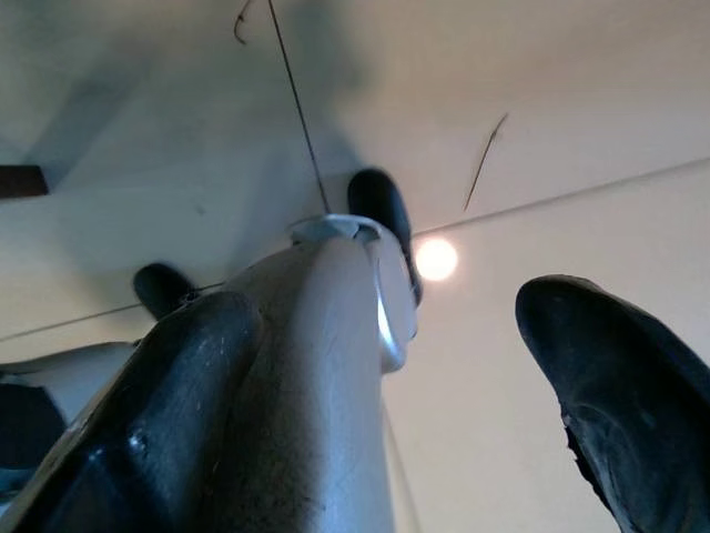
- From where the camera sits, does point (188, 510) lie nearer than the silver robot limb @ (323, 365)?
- yes
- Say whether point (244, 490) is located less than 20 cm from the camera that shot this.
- yes
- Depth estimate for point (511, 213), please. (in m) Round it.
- It's 0.60 m away.
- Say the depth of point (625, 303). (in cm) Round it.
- That's 8 cm.
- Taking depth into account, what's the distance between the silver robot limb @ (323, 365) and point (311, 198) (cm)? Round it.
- My estimate is 51 cm.
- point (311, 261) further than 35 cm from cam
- no
